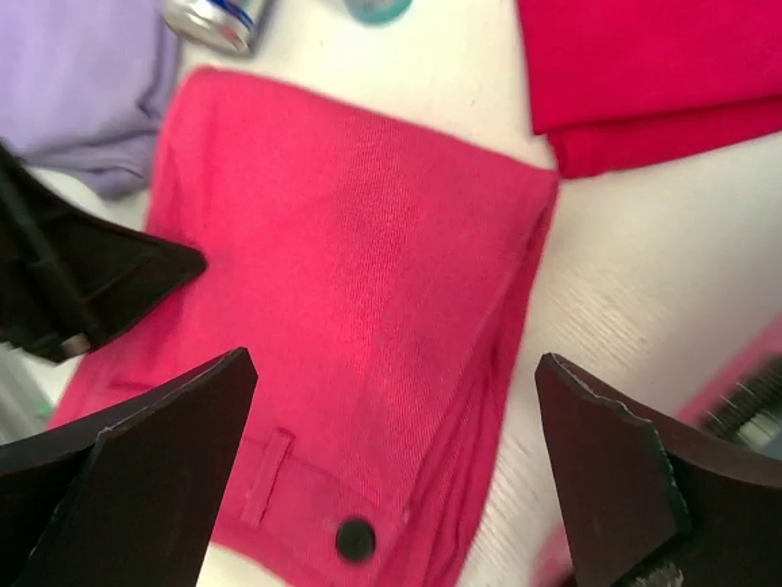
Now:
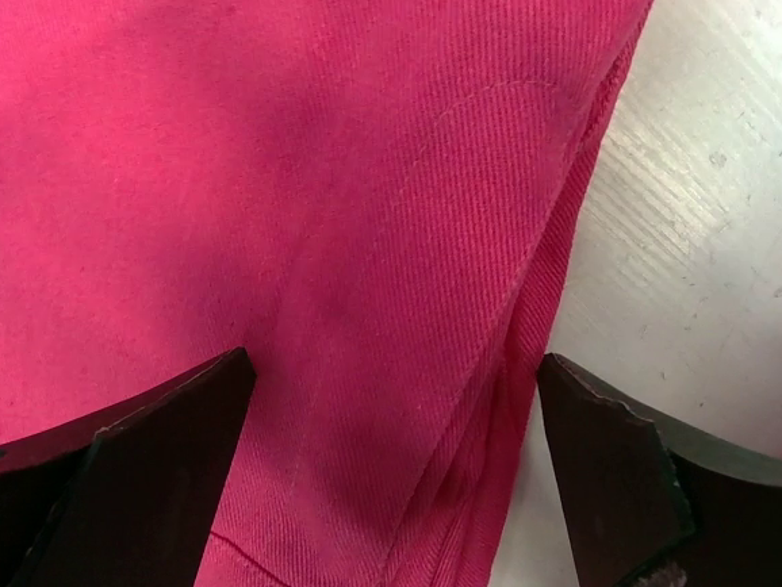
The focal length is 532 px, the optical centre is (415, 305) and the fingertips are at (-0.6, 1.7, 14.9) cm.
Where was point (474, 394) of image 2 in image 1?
[470, 376]
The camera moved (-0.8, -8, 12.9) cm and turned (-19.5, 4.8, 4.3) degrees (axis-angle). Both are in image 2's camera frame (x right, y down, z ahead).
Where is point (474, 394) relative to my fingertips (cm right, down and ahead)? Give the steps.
Match in image 1: (470, 376)
Lens distortion: small
With the camera's turn undone = (470, 376) rotated by (19.5, -4.8, -4.3) degrees = (424, 190)
Parallax in y = 190 - 394 = -204 px
Pixels from centre = 190 - 305 = -115 px
Depth = (focal length × move down - pixels from centre × move ahead) / parallax = (532 × (-8) - (-115) × 12.9) / (-204) = (-4256 - (-1483.5)) / (-204) = -2772.5 / (-204) = 13.6 cm
Right of the camera = (x - centre x) × depth / focal length = (474 - 415) × 13.6 / 532 = 1.5 cm
Down from the camera = (y - centre y) × depth / focal length = (394 - 305) × 13.6 / 532 = 2.3 cm
Offset = (right, down, depth) - fingertips = (1.5, 2.3, 13.6) - (-0.6, 1.7, 14.9) = (2.1, 0.6, -1.3) cm
Would closing now pinch that exact spot? maybe
